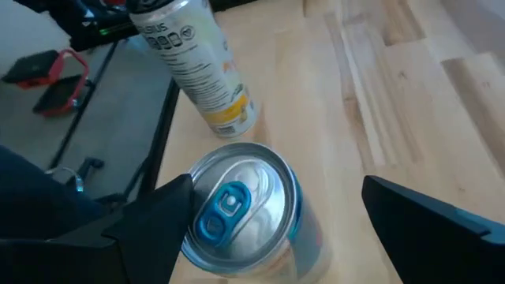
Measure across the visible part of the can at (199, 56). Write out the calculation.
Actual size ≈ 5.6 cm
Opposite edges: (173, 76), (225, 38)
Apparent size = sqrt((225 - 173)^2 + (76 - 38)^2) = 64 px
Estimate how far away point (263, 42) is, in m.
0.345
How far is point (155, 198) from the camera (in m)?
0.081
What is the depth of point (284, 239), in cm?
9.5
